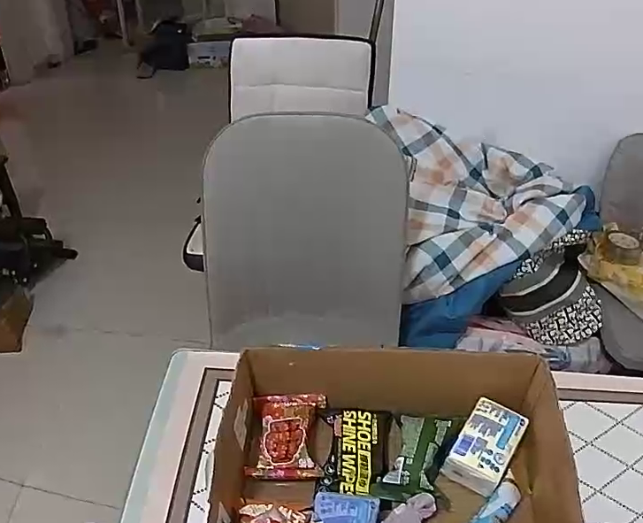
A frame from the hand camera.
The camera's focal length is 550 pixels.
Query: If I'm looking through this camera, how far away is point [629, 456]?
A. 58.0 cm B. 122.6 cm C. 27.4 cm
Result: A
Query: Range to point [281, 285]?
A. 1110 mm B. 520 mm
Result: A
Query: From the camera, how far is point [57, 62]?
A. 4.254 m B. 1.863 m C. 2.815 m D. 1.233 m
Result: A
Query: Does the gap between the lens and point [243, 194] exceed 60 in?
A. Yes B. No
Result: B
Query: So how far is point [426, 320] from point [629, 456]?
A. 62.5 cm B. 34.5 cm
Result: A
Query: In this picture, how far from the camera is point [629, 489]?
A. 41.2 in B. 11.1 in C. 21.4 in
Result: C
